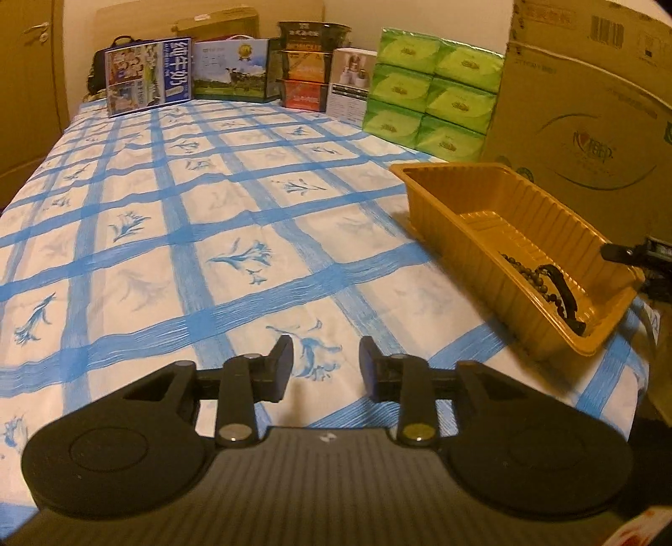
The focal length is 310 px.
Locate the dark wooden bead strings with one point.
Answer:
(529, 274)

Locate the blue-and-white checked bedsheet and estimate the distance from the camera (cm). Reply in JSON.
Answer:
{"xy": [210, 234], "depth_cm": 29.3}

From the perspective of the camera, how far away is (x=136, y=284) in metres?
0.23

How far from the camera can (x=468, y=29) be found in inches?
33.27

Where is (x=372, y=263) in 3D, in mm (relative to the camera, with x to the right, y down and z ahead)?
(40, -2, 285)

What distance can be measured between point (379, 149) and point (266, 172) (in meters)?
0.24

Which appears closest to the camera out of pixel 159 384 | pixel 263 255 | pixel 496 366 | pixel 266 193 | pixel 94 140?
pixel 159 384

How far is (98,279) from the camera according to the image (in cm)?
22.7

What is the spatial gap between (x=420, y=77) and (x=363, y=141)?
0.17m

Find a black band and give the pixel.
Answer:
(560, 285)

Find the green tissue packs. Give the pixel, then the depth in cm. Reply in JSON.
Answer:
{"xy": [432, 101], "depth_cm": 51.3}

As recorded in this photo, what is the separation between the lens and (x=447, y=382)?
3.46 inches

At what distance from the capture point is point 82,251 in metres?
0.25

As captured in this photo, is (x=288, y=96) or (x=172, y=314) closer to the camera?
(x=172, y=314)

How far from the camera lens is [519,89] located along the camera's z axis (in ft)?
1.24

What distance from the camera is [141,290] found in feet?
0.74

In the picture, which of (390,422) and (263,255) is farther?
(263,255)

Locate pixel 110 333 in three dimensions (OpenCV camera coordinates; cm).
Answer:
(-16.3, 5.1, 18.8)

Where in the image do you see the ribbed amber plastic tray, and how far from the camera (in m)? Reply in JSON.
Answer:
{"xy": [462, 199], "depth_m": 0.375}

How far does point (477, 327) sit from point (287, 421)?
0.17 m

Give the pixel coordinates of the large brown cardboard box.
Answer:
(587, 117)

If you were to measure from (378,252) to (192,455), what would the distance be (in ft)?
0.88

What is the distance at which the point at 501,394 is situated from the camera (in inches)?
2.90
